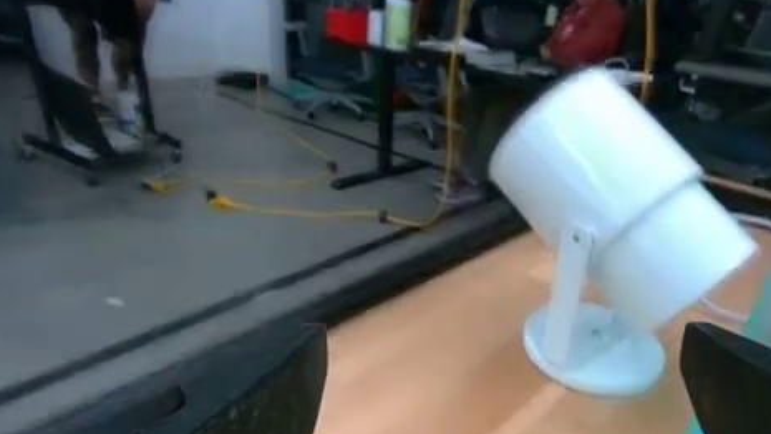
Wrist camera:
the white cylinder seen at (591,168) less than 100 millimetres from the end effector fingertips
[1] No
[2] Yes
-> [1]
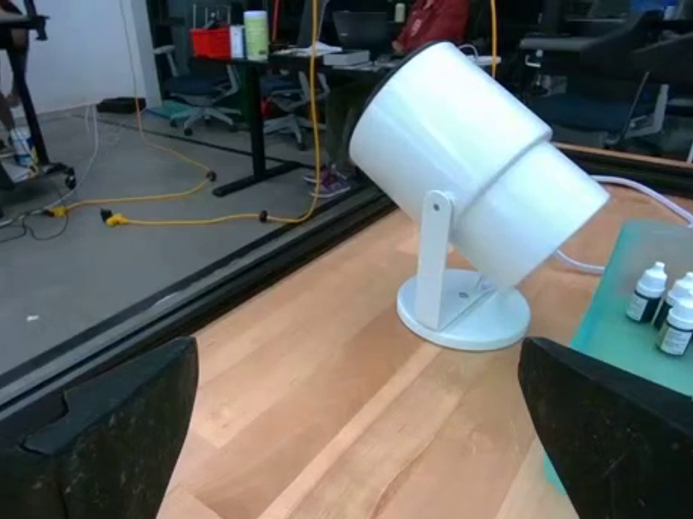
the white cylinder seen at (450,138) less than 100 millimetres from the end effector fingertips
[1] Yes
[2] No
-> [2]
